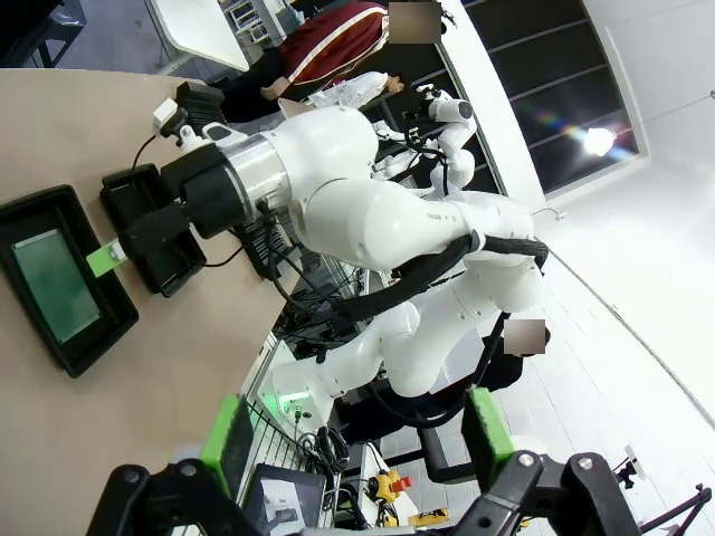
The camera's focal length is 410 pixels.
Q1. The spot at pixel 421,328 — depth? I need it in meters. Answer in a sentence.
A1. Looking through the camera, the spot at pixel 421,328 is about 0.877 meters away.

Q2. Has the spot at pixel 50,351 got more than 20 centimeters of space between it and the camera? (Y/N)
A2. Y

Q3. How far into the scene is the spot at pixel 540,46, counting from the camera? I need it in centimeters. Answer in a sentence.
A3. In camera coordinates, the spot at pixel 540,46 has a depth of 365.1 centimeters.

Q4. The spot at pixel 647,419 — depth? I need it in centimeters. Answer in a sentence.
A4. Looking through the camera, the spot at pixel 647,419 is about 169.8 centimeters away.

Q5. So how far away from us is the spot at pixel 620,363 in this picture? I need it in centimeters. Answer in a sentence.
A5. From the viewpoint of this photo, the spot at pixel 620,363 is 211.9 centimeters away.

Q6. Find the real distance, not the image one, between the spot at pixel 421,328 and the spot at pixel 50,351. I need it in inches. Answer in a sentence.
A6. Going straight from the spot at pixel 421,328 to the spot at pixel 50,351 covers 28.3 inches.

